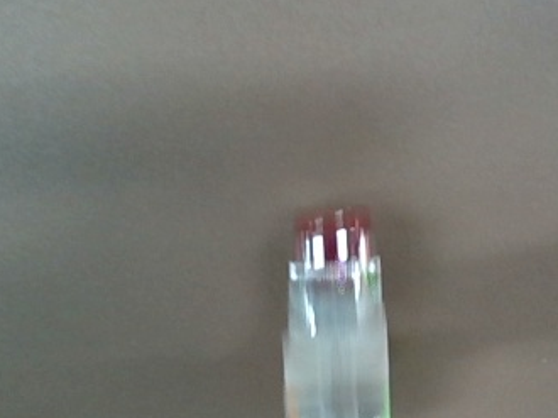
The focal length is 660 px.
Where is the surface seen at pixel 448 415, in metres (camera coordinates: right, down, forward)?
(0.060, 0.073, 0.226)

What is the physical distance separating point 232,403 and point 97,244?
0.235 feet

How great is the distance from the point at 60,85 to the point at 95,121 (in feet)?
0.047

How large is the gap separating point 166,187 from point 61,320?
61 millimetres

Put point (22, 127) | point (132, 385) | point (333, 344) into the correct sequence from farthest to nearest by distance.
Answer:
point (132, 385) > point (22, 127) > point (333, 344)

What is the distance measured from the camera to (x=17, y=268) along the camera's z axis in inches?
8.95

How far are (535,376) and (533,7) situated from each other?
0.123m

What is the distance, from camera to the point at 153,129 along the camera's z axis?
0.683 feet

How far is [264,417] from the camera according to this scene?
0.768 feet

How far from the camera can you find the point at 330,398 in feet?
0.639

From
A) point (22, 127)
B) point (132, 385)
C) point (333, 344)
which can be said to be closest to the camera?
point (333, 344)

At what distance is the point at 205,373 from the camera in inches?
9.11

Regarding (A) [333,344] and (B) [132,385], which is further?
(B) [132,385]

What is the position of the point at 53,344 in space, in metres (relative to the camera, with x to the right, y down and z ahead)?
(-0.076, 0.046, 0.234)

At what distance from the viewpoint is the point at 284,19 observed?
0.636 feet

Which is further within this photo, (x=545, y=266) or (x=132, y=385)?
(x=132, y=385)

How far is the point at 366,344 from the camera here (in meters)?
0.193

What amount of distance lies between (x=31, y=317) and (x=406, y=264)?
12.7cm

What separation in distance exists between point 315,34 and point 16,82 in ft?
0.299

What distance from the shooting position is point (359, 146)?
0.662ft

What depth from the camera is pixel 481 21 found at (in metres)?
0.186

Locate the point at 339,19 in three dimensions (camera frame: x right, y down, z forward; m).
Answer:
(0.018, -0.055, 0.192)
